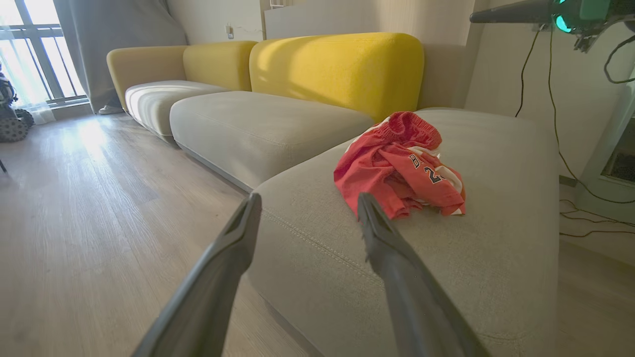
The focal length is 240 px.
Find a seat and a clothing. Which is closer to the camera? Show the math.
Seat: at (495, 248), depth ≈ 33.8 cm
Clothing: at (397, 163), depth ≈ 37.6 cm
Compare the depths: 33.8 < 37.6
Closer to the camera: seat
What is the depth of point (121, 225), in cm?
94.9
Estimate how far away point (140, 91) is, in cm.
189.7
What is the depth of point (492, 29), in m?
1.078
